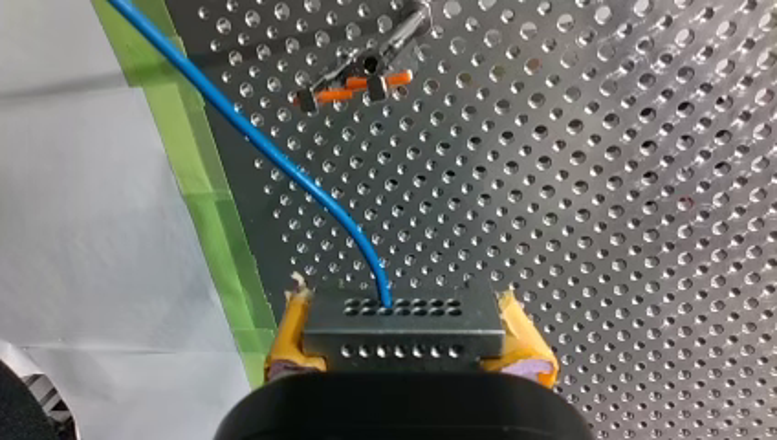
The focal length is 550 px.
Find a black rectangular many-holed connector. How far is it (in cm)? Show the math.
Location: (438, 332)
Endpoints: (305, 330), (503, 330)
Apparent size = 503 − 305 = 198 px
Real size ≈ 4.1 cm
Distance = focal length × real size ÷ apparent size = 550 × 4.1 ÷ 198 = 11.4 cm
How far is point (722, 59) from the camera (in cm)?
30.0
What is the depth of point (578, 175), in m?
0.35
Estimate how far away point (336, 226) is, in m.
0.40
